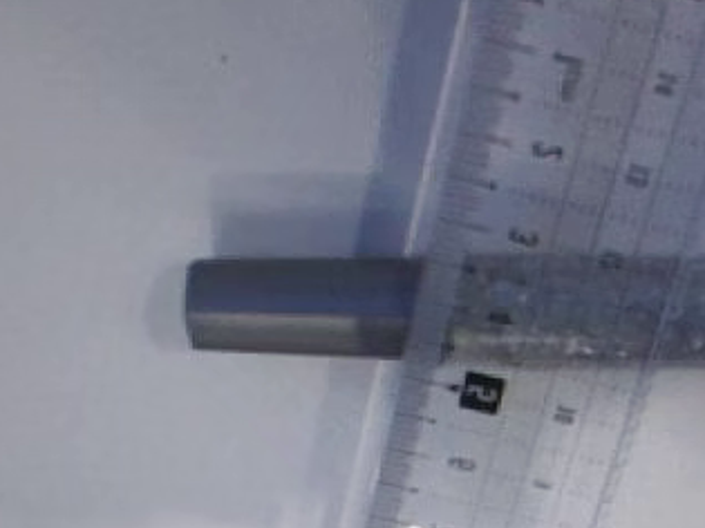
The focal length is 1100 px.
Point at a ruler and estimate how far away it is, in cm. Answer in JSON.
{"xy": [614, 43], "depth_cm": 11.8}
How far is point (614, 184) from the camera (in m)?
0.124
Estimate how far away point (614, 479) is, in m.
0.138
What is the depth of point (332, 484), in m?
0.158
